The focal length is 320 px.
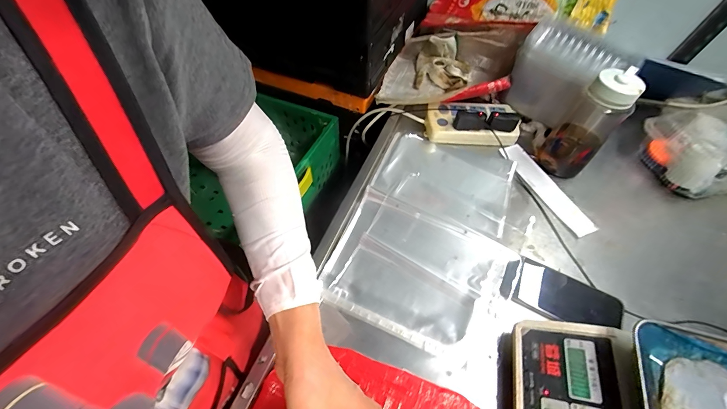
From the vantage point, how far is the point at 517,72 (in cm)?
73.2

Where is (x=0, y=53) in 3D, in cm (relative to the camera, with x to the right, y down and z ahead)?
(-14.2, -5.9, 12.6)

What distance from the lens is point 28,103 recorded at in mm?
135

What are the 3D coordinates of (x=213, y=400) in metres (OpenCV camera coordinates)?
(-0.163, 0.212, 0.349)

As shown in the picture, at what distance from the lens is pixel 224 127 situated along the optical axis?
0.863ft

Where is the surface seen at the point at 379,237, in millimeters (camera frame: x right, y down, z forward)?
(26, 53, 525)

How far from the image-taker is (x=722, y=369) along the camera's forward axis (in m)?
0.342

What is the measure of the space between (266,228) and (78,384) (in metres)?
0.168

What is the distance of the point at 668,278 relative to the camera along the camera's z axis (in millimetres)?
508

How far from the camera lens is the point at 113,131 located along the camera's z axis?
0.540 feet

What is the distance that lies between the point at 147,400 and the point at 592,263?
60.3cm

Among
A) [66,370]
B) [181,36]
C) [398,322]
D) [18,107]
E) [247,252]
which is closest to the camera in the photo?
[18,107]

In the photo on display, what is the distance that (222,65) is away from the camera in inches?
9.54

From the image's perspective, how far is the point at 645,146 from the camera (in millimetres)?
663

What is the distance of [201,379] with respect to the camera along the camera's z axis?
1.063 feet

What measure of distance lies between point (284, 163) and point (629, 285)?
560 mm

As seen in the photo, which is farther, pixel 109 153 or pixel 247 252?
pixel 247 252

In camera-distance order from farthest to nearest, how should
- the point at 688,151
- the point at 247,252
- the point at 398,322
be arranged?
the point at 688,151 → the point at 398,322 → the point at 247,252

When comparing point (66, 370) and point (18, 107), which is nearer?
point (18, 107)

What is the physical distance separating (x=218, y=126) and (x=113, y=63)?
0.338 feet

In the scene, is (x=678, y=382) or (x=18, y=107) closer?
(x=18, y=107)

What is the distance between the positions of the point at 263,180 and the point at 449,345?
0.328 metres

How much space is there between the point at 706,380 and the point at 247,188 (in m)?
0.514
